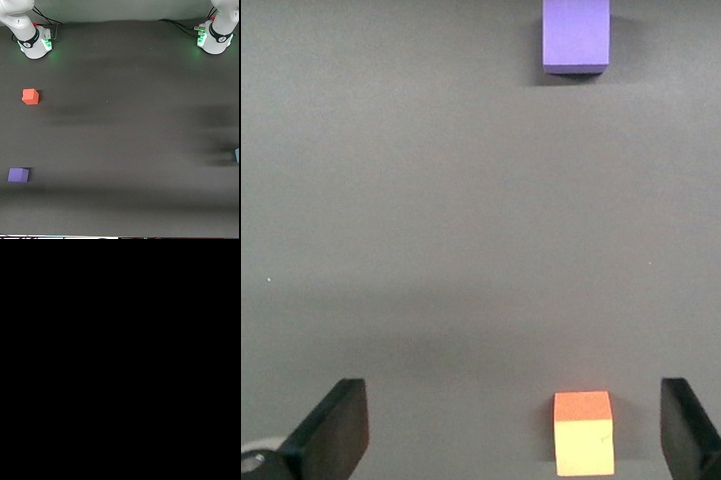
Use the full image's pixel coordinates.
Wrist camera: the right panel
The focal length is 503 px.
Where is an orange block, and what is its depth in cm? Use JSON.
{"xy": [584, 432], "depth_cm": 51.0}
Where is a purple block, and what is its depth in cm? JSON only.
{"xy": [577, 32], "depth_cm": 45.8}
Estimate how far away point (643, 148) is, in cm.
52.6
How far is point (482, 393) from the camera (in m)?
0.576
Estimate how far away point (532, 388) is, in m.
0.572
